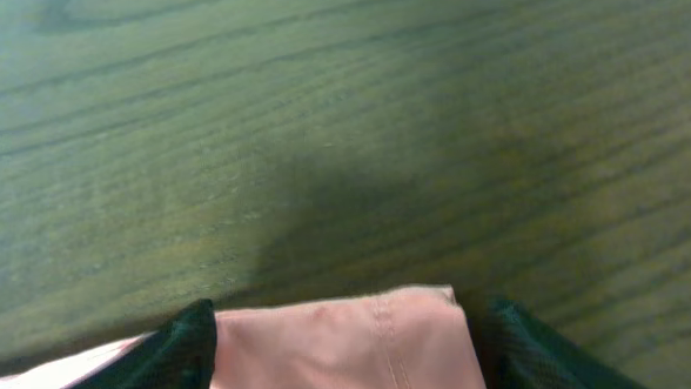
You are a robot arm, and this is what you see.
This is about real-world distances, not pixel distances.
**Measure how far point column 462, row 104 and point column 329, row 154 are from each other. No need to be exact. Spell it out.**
Four centimetres

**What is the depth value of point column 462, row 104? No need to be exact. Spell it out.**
Twelve centimetres

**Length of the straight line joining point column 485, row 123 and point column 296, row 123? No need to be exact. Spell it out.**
Six centimetres

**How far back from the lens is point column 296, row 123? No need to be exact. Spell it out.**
Thirteen centimetres

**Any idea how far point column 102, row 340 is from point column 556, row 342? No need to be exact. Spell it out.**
Twelve centimetres

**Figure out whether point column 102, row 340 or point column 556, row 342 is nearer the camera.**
Point column 556, row 342

